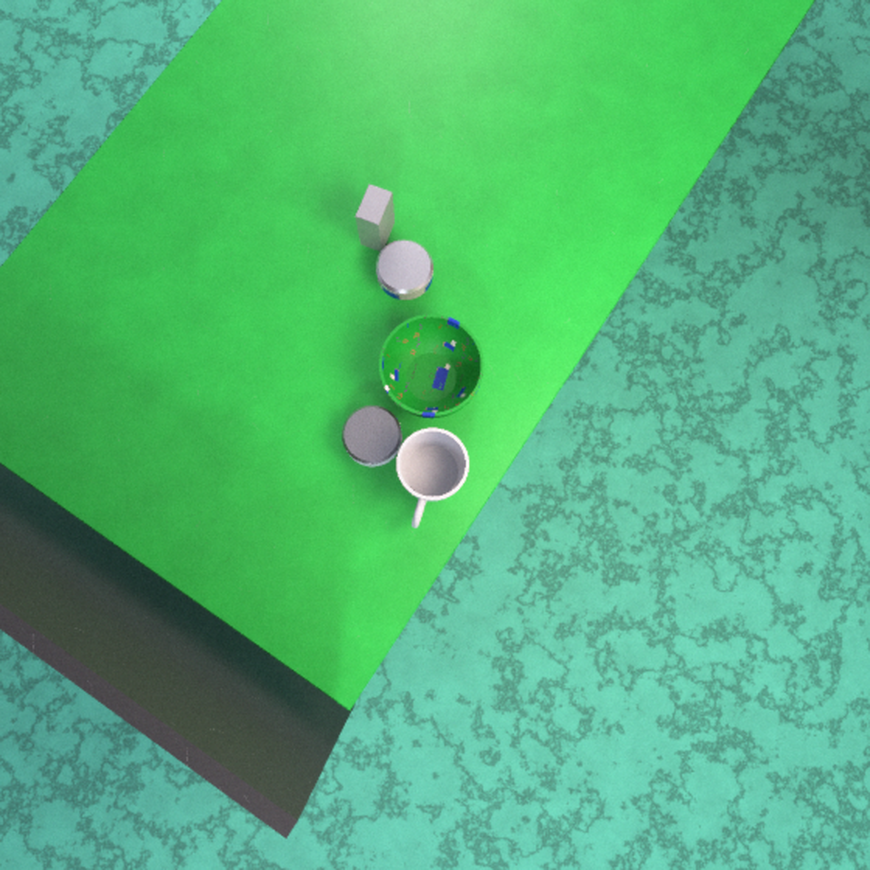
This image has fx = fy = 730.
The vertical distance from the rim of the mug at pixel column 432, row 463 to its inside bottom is 8 cm.
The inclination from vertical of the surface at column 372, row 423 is 90°.
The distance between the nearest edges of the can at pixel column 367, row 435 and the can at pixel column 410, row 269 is 17 cm.
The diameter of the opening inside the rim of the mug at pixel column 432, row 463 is 9 cm.
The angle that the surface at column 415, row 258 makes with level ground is 0°.
